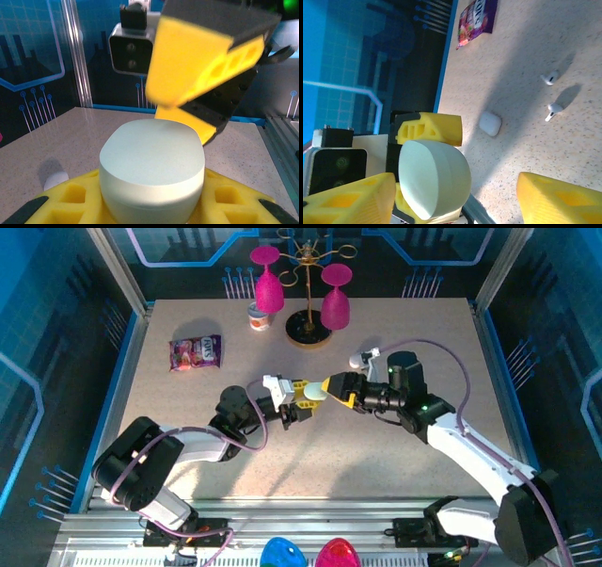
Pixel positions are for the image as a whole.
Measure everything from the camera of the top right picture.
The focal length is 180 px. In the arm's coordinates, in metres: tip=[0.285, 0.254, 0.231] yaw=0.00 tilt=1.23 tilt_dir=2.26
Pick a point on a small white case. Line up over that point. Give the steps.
Small white case: pixel (490, 123)
Spot straight below the gripper: (455, 181)
Offset right in the picture ≈ -0.206 m (measured parallel to the ground, though from here the point appears right of the landing spot)
Offset up in the picture ≈ 0.118 m
Picture right, in the arm's axes = (cos(yaw), sin(yaw)) = (cos(0.00), sin(0.00)) = (1.000, 0.000)
Picture up, in the arm's axes = (-sin(yaw), cos(yaw)) = (0.000, 1.000)
Move = offset right × picture right + offset up × picture up = -0.206 × (1.000, 0.000) + 0.118 × (0.000, 1.000) = (-0.206, 0.118) m
New position = tip + move = (0.285, 0.254) + (-0.206, 0.118) = (0.079, 0.372) m
Distance to move = √((-0.206)² + 0.118²) = 0.237 m
Lined up before the move (within 0.02 m)? 0.237 ≥ 0.02, so no
